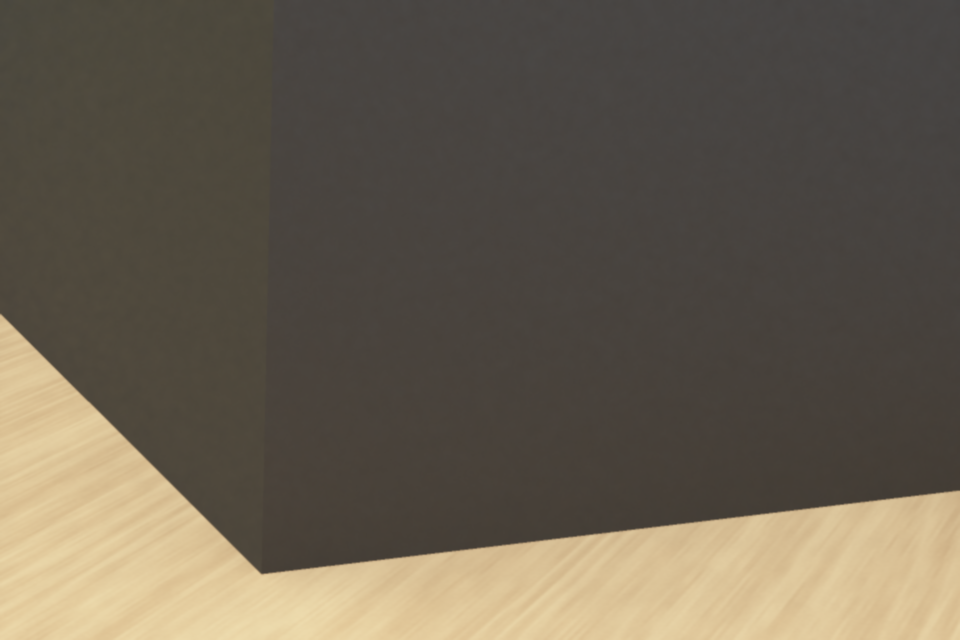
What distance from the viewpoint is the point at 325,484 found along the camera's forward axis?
1.170ft

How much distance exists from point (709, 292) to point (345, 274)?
6.7 cm

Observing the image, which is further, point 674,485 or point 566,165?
point 674,485

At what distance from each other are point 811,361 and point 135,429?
12.4 centimetres

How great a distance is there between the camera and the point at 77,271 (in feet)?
1.459

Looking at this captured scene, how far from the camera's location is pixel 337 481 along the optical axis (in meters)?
0.357

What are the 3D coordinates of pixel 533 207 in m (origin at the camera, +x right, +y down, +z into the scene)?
(0.009, -0.018, 0.361)

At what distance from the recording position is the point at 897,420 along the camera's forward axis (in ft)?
1.322

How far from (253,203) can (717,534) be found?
0.100 m

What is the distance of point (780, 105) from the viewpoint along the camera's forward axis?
376 millimetres

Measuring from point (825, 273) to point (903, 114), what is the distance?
0.100 ft

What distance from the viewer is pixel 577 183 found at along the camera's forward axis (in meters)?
0.363

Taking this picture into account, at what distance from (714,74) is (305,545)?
0.334 ft

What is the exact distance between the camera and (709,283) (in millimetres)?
379

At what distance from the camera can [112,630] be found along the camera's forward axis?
33.1 centimetres

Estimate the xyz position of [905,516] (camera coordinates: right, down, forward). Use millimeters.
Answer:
(75, 35, 397)

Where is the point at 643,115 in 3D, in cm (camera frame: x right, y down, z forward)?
(2.7, -3.3, 36.5)

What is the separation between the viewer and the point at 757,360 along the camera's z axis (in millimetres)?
387

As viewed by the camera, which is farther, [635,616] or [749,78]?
[749,78]

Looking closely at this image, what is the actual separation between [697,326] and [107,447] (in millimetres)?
114
